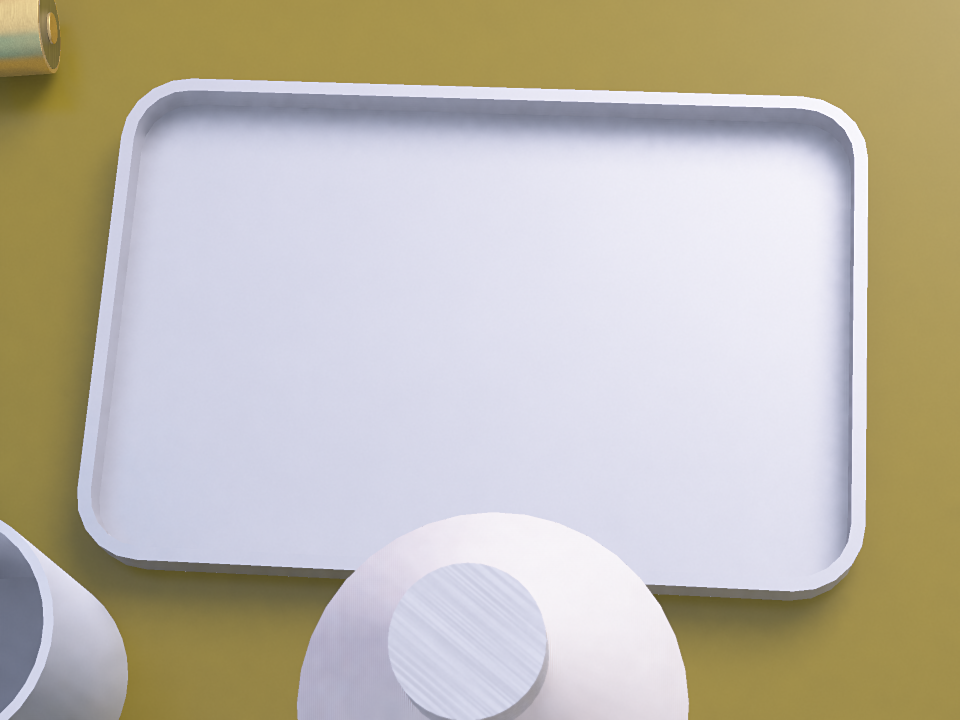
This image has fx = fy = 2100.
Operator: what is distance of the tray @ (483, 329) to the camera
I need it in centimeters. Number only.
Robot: 74.0
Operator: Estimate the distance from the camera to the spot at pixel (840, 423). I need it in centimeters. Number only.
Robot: 72.1
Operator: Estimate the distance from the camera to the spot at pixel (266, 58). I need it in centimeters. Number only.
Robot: 78.2
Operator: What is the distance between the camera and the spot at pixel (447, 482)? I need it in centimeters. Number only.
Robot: 72.4
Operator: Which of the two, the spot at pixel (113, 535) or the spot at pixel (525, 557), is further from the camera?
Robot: spot at pixel (113, 535)
